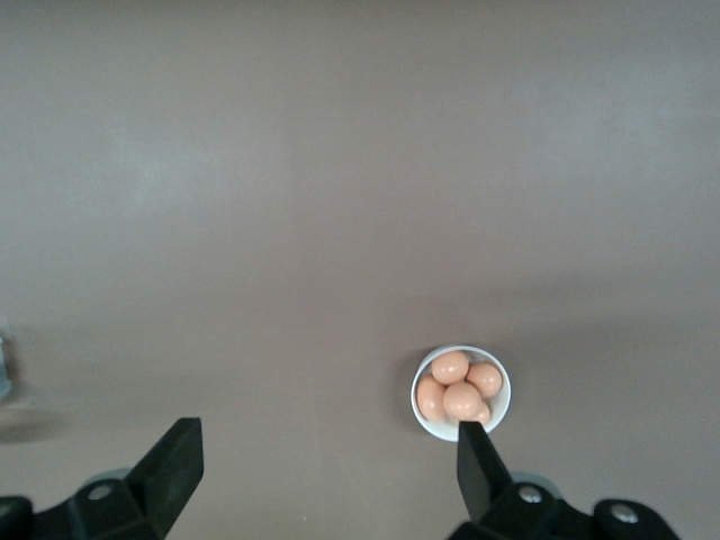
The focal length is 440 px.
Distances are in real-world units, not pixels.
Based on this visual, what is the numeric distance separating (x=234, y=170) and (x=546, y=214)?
0.38m

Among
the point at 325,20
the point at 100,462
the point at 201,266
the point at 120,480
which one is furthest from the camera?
the point at 100,462

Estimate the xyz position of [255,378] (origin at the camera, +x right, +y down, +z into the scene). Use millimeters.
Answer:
(-137, 137, 557)

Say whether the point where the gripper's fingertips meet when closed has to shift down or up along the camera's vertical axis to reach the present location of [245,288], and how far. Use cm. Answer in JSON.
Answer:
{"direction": "up", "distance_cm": 3.9}

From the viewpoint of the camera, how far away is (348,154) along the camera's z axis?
1.686 ft

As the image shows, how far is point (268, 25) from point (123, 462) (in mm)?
582

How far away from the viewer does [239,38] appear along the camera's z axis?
49.4 centimetres

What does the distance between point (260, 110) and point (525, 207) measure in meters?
0.34

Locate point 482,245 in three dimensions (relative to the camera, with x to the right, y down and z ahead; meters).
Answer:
(0.145, -0.032, 0.531)

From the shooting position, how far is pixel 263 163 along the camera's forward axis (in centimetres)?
51.6

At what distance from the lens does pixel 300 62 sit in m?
0.50

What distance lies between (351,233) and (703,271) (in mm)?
440

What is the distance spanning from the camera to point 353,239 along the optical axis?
20.84 inches

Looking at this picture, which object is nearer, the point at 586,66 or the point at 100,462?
the point at 586,66

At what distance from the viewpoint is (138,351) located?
552 mm

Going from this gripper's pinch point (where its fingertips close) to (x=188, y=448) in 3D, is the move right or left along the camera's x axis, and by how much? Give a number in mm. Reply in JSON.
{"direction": "left", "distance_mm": 45}

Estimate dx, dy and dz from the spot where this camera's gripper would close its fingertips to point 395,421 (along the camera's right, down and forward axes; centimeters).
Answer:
(5.3, 13.5, 40.2)

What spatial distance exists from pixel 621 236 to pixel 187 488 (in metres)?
0.55

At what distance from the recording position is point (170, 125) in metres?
0.51

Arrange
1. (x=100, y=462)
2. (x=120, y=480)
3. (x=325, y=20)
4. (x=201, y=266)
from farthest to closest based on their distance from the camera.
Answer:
1. (x=100, y=462)
2. (x=201, y=266)
3. (x=325, y=20)
4. (x=120, y=480)

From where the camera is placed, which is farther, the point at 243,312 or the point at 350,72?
the point at 243,312

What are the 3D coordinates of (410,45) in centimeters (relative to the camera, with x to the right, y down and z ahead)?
(5.4, -25.9, 49.5)

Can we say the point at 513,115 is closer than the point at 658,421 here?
Yes

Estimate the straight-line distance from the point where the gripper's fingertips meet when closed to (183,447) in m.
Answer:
0.05

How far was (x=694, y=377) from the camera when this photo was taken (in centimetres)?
55.6

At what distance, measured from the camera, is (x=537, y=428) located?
22.29 inches

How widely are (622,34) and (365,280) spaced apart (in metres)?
0.41
